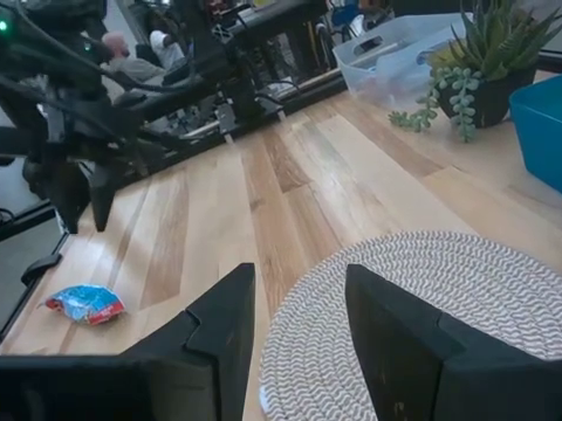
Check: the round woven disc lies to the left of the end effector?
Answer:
no
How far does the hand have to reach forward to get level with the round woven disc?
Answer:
12.5 cm
